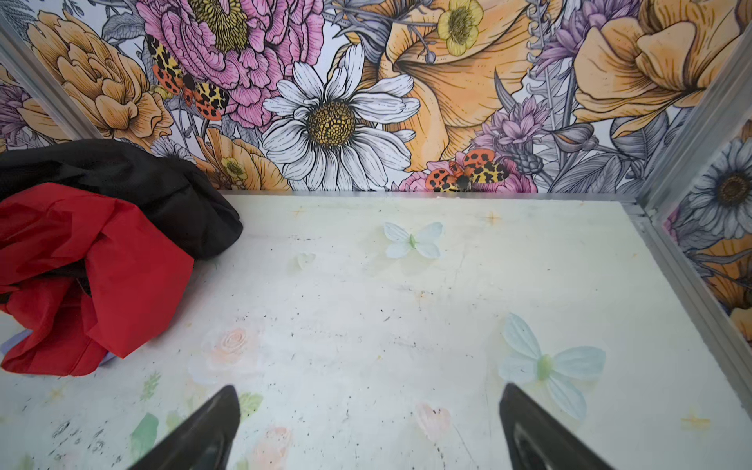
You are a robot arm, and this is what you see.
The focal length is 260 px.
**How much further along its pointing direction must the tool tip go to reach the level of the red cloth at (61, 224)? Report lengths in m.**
0.220 meters

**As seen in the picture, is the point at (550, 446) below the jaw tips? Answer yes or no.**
yes

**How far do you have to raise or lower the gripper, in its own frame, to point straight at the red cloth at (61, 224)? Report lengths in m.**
0.022 meters down

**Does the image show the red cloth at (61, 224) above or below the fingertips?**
above

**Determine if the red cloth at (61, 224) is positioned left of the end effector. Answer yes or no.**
yes

